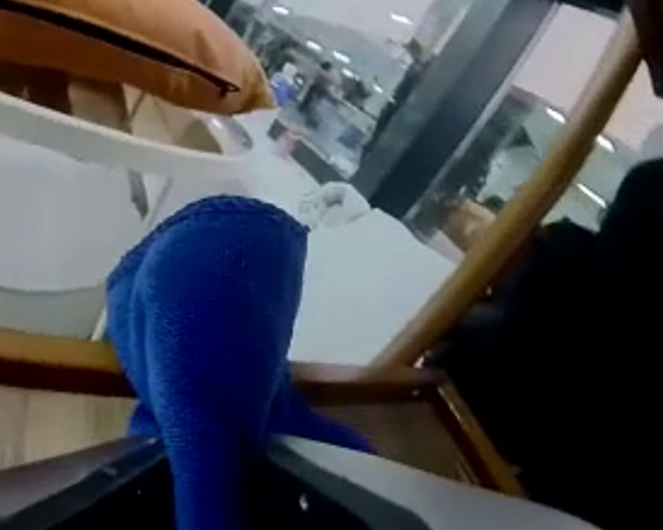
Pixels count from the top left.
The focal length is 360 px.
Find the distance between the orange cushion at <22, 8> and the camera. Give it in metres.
In this image, the depth of the orange cushion at <22, 8> is roughly 0.17 metres.
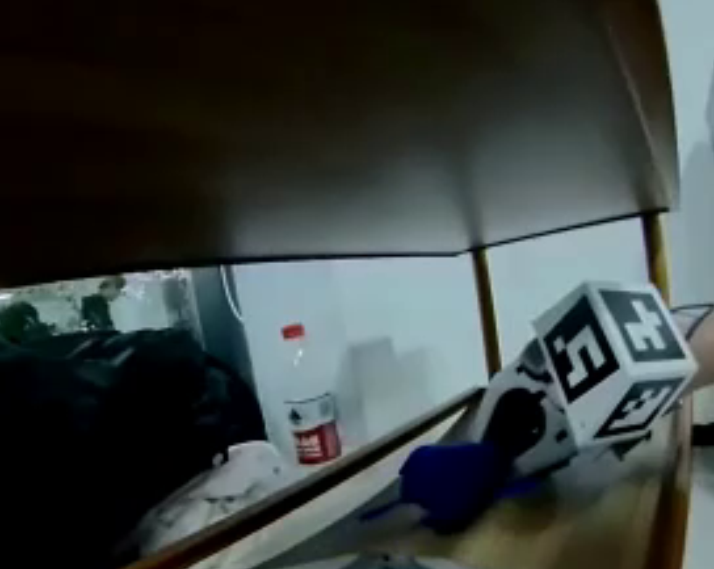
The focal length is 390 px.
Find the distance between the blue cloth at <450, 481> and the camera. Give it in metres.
In this image, the depth of the blue cloth at <450, 481> is roughly 0.27 metres.
